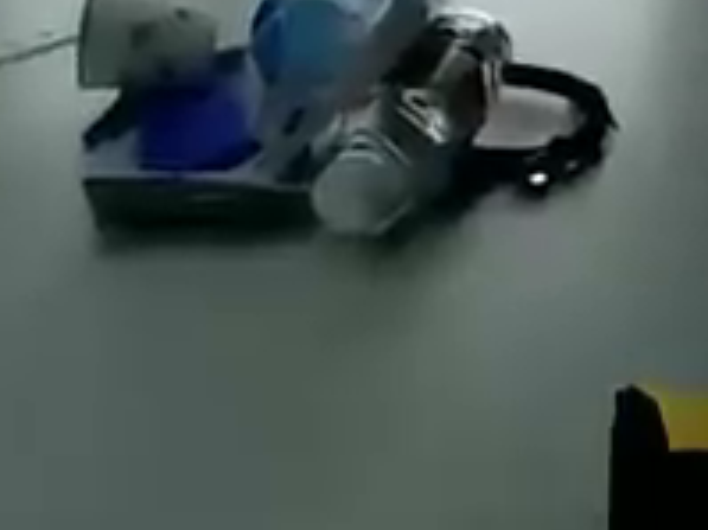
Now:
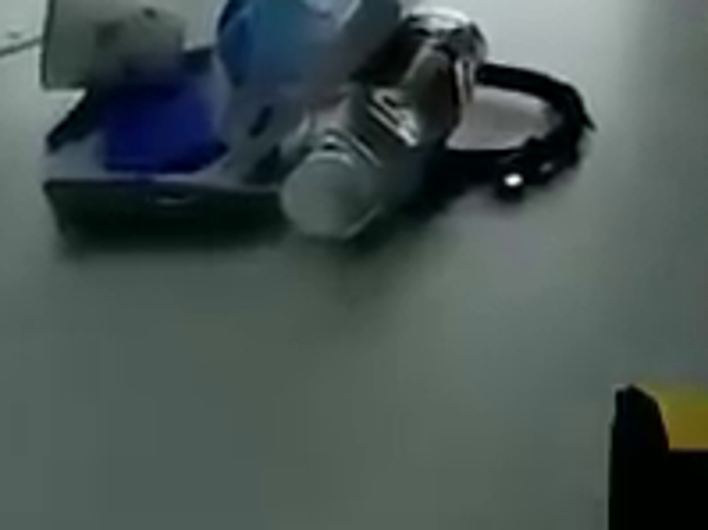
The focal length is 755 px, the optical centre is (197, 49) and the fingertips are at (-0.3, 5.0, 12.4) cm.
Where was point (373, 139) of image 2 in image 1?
[402, 138]
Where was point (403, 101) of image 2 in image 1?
[432, 101]
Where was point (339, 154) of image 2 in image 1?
[369, 153]
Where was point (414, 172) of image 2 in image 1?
[442, 169]
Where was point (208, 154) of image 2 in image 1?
[241, 153]
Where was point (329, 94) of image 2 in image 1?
[359, 95]
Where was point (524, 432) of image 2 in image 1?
[537, 432]
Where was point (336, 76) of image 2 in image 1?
[367, 77]
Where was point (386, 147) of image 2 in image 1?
[414, 146]
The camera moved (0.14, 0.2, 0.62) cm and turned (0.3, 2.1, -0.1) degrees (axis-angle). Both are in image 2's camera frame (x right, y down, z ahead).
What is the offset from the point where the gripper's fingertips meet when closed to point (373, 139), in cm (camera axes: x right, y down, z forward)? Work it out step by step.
Same point in image 1: (402, 138)
Lens distortion: small
With the camera's turn undone = (402, 138) rotated by (-0.3, -2.1, 0.1) degrees = (373, 142)
Disparity in y = 142 - 139 = 3 px, too small to triangulate
Depth by eye ≈ 32.3 cm
Right of the camera ≈ 7.7 cm
Down from the camera ≈ 3.9 cm
Offset = (right, down, depth) - fingertips = (7.7, 3.9, 32.3) - (-0.3, 5.0, 12.4) = (8.0, -1.1, 19.9) cm
Between the fingers? no
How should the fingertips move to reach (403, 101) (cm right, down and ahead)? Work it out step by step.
Same point in image 1: (432, 101)
Lens distortion: small
With the camera's turn undone = (432, 101) rotated by (-0.3, -2.1, 0.1) degrees = (402, 105)
Disparity in y = 105 - 101 = 4 px, too small to triangulate
Depth by eye ≈ 33.3 cm
Right of the camera ≈ 9.4 cm
Down from the camera ≈ 2.4 cm
Offset = (right, down, depth) - fingertips = (9.4, 2.4, 33.3) - (-0.3, 5.0, 12.4) = (9.7, -2.6, 20.9) cm
Between the fingers? no
